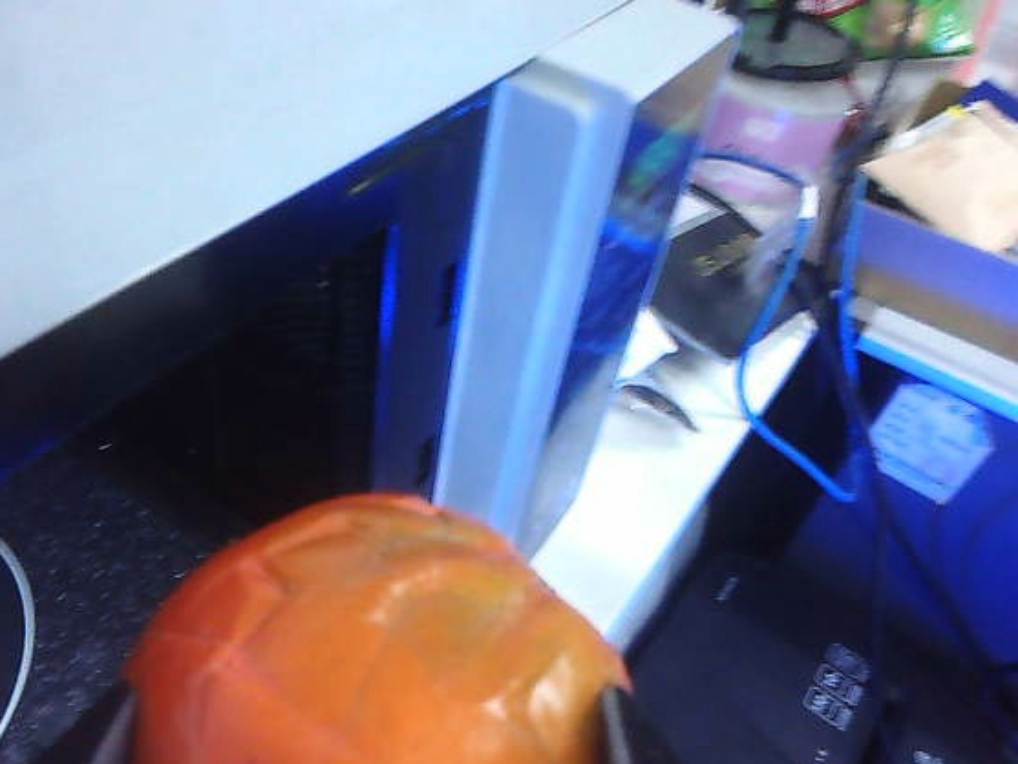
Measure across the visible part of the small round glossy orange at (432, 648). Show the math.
Physical span ≈ 6.0 cm
Endpoints: (137, 648), (613, 648)
Span in the image = 613 − 137 = 476 px
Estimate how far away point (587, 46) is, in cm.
22.5
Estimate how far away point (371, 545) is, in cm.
11.1
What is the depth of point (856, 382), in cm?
59.1
